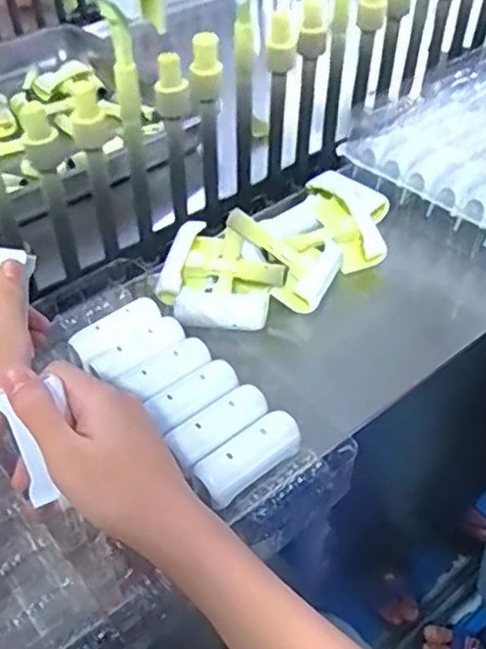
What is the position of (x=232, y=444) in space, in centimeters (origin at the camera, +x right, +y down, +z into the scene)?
(-0.7, 7.8, 41.7)

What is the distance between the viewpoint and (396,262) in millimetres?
689

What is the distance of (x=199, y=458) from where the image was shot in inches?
16.36

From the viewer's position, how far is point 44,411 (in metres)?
0.340

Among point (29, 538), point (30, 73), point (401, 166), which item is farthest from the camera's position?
point (30, 73)

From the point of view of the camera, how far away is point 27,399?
1.109 ft

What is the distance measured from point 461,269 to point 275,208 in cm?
18.6

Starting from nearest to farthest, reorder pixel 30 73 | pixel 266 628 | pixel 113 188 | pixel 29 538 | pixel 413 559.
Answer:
1. pixel 266 628
2. pixel 29 538
3. pixel 113 188
4. pixel 30 73
5. pixel 413 559

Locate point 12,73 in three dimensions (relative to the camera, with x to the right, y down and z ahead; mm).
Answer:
(-326, -350, 938)

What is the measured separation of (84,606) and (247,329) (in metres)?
0.255

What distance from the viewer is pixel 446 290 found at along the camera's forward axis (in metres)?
0.655

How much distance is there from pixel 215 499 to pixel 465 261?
1.205 feet

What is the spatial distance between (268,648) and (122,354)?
241mm

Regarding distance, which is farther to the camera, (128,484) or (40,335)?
(40,335)

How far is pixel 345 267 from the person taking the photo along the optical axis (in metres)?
0.597

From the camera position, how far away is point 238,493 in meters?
0.410

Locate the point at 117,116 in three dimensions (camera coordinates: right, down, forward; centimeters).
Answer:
(-9.3, -15.1, 48.8)

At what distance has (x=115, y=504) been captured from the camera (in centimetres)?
32.8

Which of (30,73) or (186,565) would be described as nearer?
(186,565)

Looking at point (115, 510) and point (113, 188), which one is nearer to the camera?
point (115, 510)

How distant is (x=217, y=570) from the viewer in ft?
1.056

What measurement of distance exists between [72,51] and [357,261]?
2.033ft

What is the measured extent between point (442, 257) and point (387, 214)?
0.072 metres
